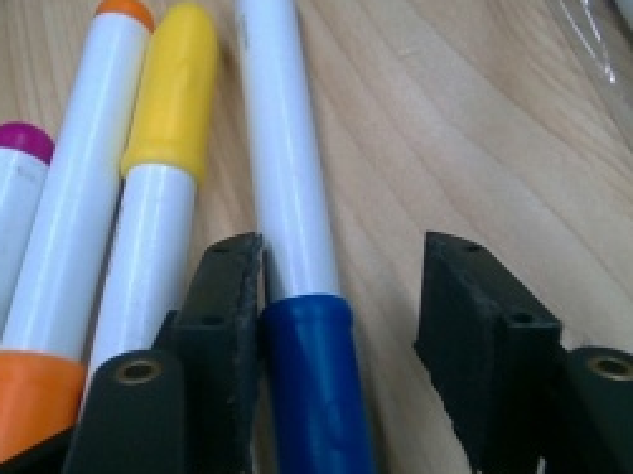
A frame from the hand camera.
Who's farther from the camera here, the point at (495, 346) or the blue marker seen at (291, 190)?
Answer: The blue marker seen at (291, 190).
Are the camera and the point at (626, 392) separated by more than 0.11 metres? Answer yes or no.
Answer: No.
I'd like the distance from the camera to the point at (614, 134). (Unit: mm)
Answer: 132 millimetres.
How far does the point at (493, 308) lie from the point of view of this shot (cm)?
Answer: 7.0 centimetres.
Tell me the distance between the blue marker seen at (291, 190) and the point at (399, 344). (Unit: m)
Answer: 0.038 metres.
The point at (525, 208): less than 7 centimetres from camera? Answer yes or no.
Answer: No.
